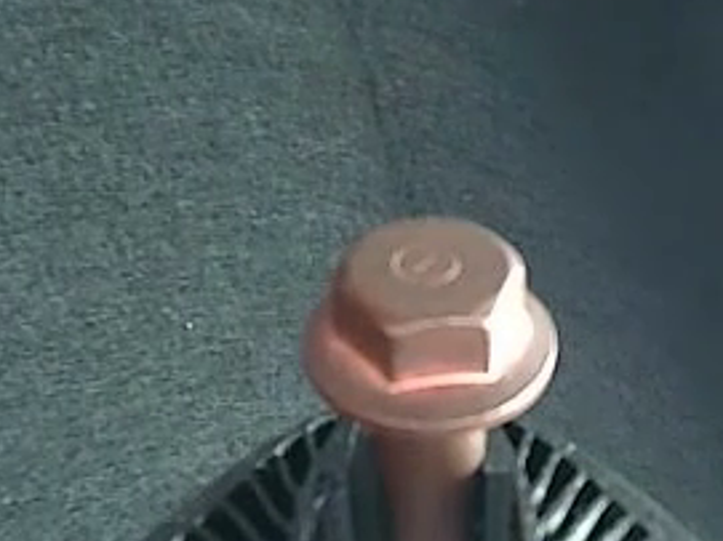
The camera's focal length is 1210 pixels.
Which sits in front relative to the camera, the surface at x=636, y=451 or the copper bolt near x=428, y=337?

copper bolt near x=428, y=337

Which one is closer up, the surface at x=468, y=299 or the surface at x=348, y=9?

surface at x=468, y=299

Find the depth of the surface at x=540, y=78. (in centimetres) Leave out the unit.

51.3

In this picture, how far from the camera is the surface at x=396, y=54 in centimetres? Leave out the unit.

45.5

How far does the surface at x=452, y=329 lie from the point of view of this shot in centimetres? Leave out the unit.

10.8

